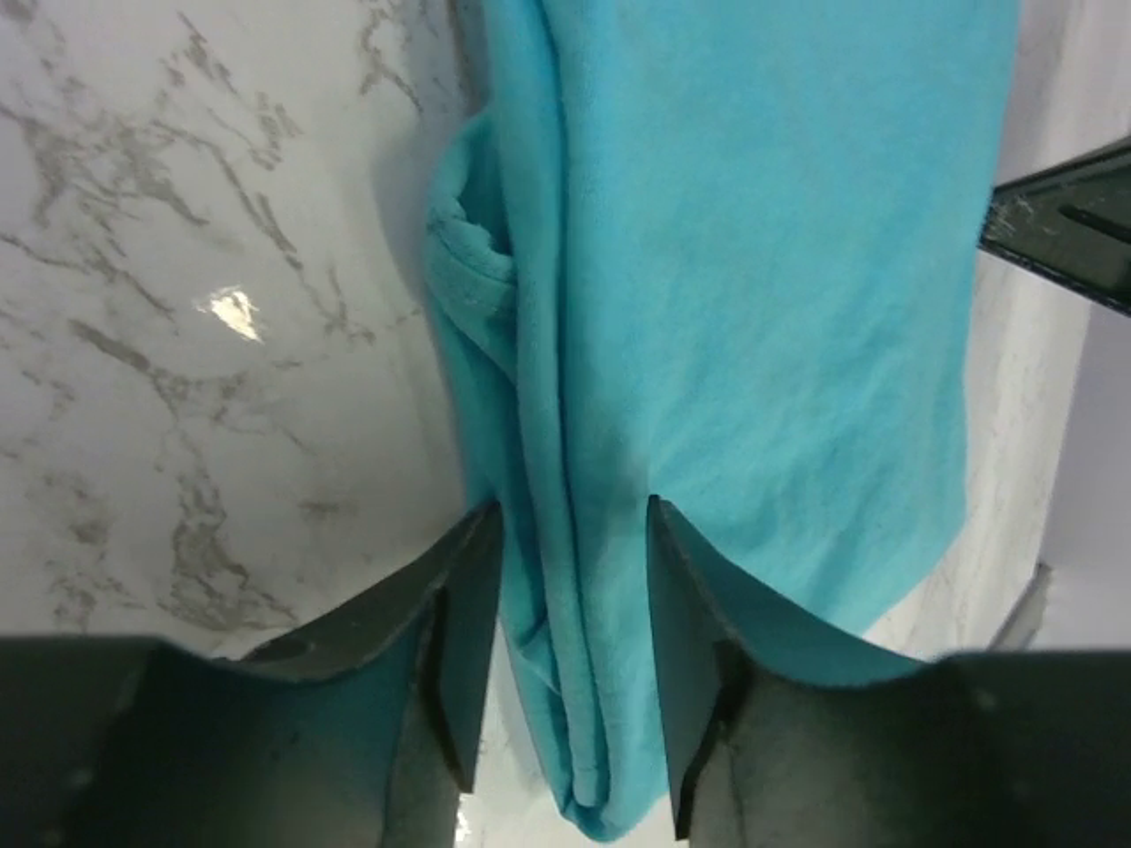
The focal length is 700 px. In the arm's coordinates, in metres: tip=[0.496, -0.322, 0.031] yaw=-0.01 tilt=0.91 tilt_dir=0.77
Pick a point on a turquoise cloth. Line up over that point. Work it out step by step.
Turquoise cloth: at (704, 216)
Spot straight below the gripper: (567, 513)
Error right in the image ≈ 0.031 m
Error up in the image ≈ 0.061 m
Image right, in the arm's axes = (cos(yaw), sin(yaw)) = (cos(-0.01), sin(-0.01)) = (1.000, -0.010)
Image up, in the arm's axes = (-sin(yaw), cos(yaw)) = (0.010, 1.000)
Move = error right * image right + error up * image up = 0.031 * (1.000, -0.010) + 0.061 * (0.010, 1.000) = (0.032, 0.061) m
Goal = tip + move = (0.496, -0.322) + (0.032, 0.061) = (0.528, -0.261) m
Distance to move = sqrt(0.032^2 + 0.061^2) = 0.069 m
Lined up already (within 0.02 m)? 0.069 >= 0.02, so no
